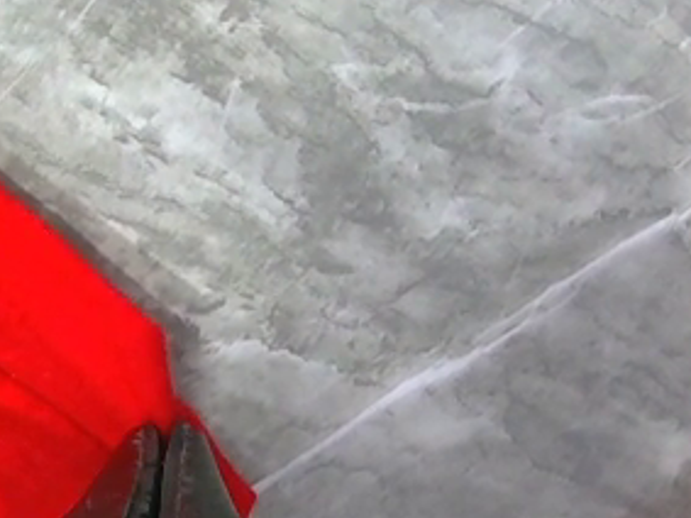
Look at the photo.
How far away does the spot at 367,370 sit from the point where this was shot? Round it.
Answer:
Approximately 15 cm.
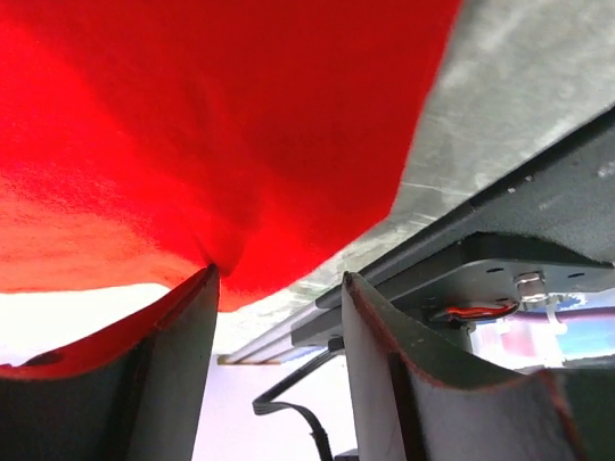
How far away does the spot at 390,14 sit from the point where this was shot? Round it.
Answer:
Approximately 6 cm.
